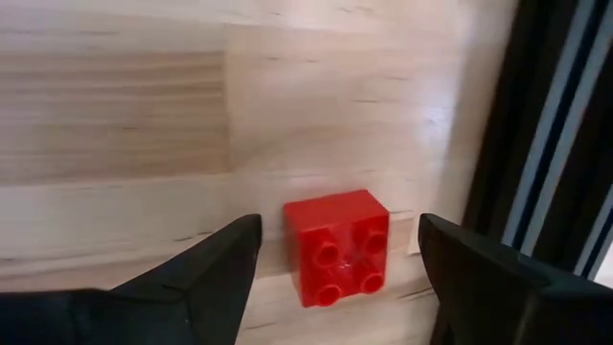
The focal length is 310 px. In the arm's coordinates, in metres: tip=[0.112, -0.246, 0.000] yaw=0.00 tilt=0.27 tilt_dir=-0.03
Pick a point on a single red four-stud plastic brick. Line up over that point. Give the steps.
Single red four-stud plastic brick: at (337, 245)
Where the gripper would land: (343, 226)
Gap right in the picture ~ -0.006 m
Gap up in the picture ~ 0.000 m
Picture right, in the arm's axes = (cos(yaw), sin(yaw)) = (cos(0.00), sin(0.00)) = (1.000, 0.000)
Picture up, in the arm's axes = (-sin(yaw), cos(yaw)) = (0.000, 1.000)
Move = gap right * picture right + gap up * picture up = -0.006 * (1.000, 0.000) + 0.000 * (0.000, 1.000) = (-0.006, 0.000) m
New position = tip + move = (0.112, -0.246) + (-0.006, 0.000) = (0.106, -0.246) m
Distance to move = sqrt((-0.006)**2 + 0.000**2) = 0.006 m
Lined up to begin with (within 0.02 m)? 0.006 < 0.02, so yes
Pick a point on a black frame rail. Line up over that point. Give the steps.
Black frame rail: at (546, 144)
Where the gripper would land: (343, 226)
Gap right in the picture ~ 0.082 m
Gap up in the picture ~ 0.024 m
Picture right, in the arm's axes = (cos(yaw), sin(yaw)) = (cos(0.00), sin(0.00)) = (1.000, 0.000)
Picture up, in the arm's axes = (-sin(yaw), cos(yaw)) = (0.000, 1.000)
Move = gap right * picture right + gap up * picture up = 0.082 * (1.000, 0.000) + 0.024 * (0.000, 1.000) = (0.082, 0.024) m
New position = tip + move = (0.112, -0.246) + (0.082, 0.024) = (0.194, -0.222) m
Distance to move = sqrt(0.082**2 + 0.024**2) = 0.085 m
Lined up to begin with (within 0.02 m)? 0.085 >= 0.02, so no
